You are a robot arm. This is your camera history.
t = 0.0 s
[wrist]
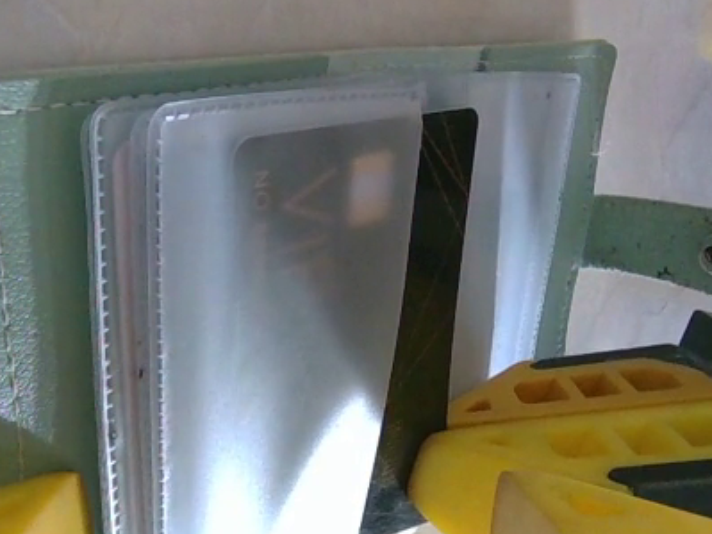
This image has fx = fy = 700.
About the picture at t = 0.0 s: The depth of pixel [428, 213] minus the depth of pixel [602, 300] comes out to -12cm.
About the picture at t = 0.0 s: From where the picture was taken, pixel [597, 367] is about 16cm away.
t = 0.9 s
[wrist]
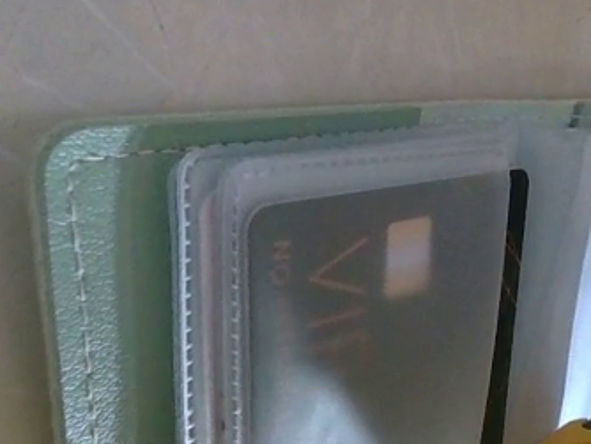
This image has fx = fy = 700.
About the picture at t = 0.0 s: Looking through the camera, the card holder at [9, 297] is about 8cm away.
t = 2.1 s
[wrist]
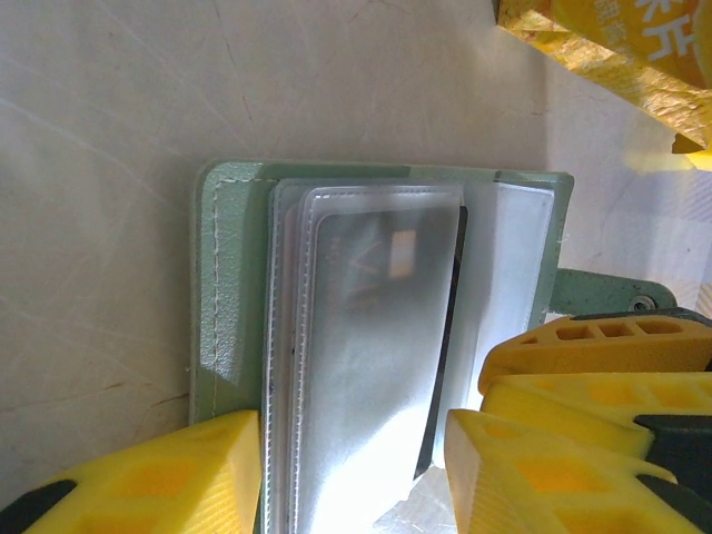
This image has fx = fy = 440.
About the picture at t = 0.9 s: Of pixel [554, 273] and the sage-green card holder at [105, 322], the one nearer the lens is the sage-green card holder at [105, 322].
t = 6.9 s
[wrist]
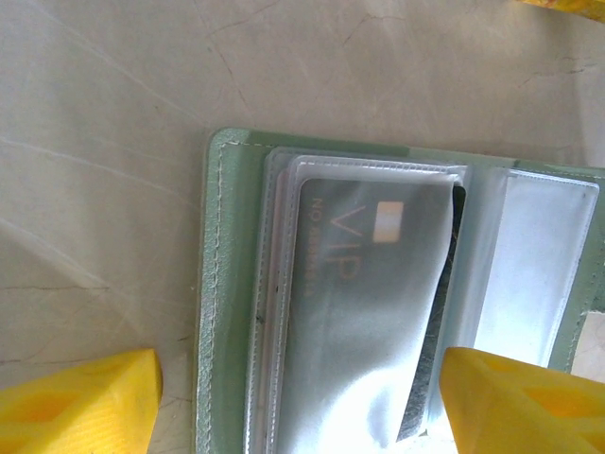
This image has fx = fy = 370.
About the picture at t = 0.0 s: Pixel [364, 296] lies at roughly 11cm from the camera.
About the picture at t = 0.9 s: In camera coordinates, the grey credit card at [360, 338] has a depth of 9cm.
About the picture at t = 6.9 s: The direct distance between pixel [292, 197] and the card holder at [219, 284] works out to 3cm.
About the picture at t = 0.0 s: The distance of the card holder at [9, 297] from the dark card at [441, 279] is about 8cm.
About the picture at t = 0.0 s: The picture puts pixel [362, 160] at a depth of 10cm.
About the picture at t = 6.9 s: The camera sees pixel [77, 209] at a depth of 8cm.
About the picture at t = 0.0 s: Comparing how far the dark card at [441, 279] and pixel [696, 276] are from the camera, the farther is pixel [696, 276].
